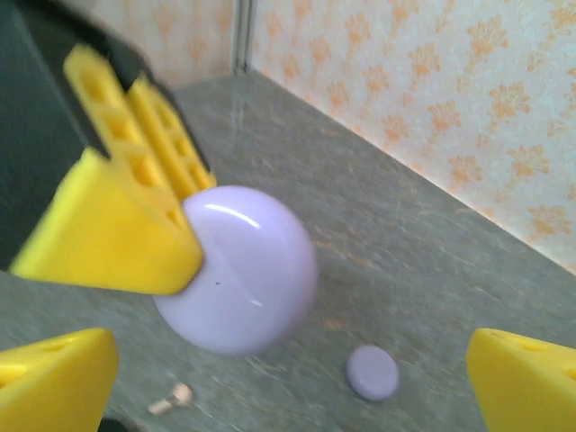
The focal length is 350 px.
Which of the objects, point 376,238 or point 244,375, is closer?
point 244,375

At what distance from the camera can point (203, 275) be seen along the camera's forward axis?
9.5 cm

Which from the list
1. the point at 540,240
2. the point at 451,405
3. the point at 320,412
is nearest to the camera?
the point at 320,412

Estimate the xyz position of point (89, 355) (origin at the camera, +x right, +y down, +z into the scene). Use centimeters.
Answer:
(-4.7, 3.3, 8.2)

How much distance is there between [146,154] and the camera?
9.3 centimetres

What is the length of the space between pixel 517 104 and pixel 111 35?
1.800ft

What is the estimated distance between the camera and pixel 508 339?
82 mm

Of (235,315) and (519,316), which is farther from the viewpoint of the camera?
(519,316)

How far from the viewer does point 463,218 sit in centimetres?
55.0

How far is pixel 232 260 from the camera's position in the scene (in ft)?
0.307

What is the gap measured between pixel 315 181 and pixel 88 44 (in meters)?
0.456

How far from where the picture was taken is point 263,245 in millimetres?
93

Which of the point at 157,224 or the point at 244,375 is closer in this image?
the point at 157,224

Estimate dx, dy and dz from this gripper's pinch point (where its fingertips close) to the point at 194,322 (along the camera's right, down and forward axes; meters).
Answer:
(-0.028, -0.004, 0.005)

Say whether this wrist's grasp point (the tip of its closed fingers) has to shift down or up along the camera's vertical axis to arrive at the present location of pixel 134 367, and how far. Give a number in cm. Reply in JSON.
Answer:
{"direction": "down", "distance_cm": 10.2}

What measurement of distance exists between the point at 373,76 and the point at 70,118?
0.642 m

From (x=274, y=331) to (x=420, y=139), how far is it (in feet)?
1.947

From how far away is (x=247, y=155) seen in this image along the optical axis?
1.856ft

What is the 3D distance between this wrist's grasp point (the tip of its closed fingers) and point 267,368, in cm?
26.2

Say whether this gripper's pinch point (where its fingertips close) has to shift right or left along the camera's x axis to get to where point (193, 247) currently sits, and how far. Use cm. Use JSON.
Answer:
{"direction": "left", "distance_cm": 2.6}

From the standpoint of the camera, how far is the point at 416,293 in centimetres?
42.4

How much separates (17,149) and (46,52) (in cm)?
2.2

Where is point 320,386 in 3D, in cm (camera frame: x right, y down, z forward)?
(2.7, 16.1, 32.6)

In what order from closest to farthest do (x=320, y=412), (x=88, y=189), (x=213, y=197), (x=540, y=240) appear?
(x=88, y=189), (x=213, y=197), (x=320, y=412), (x=540, y=240)

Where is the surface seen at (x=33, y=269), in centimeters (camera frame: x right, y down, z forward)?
(-5.8, 1.3, 7.9)

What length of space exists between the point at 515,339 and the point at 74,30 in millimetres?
142

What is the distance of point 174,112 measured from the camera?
126 mm
